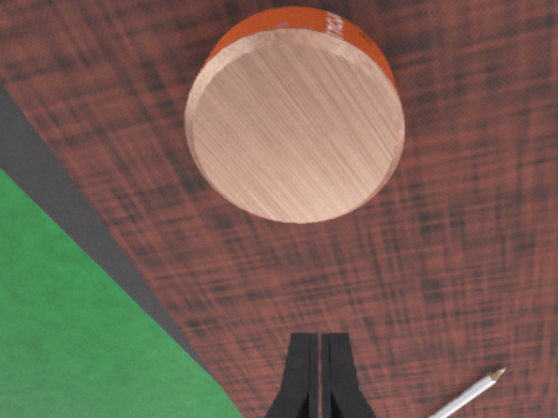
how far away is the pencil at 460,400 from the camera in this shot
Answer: It's about 33.4 cm away.
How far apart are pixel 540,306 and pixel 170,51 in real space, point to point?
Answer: I'd say 25.5 cm.
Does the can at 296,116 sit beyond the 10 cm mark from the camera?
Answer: Yep.
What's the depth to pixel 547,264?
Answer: About 24.8 cm from the camera.
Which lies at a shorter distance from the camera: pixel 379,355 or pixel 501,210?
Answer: Pixel 501,210 is in front.
